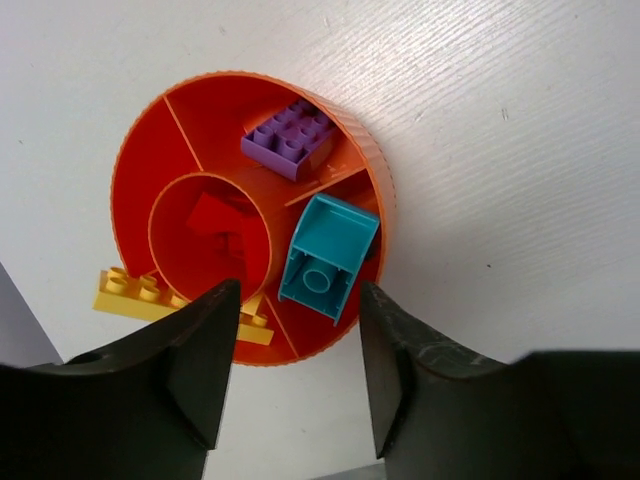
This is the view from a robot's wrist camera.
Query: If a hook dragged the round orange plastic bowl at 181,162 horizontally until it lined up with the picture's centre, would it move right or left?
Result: right
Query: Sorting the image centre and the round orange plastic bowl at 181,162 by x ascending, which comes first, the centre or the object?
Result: the object
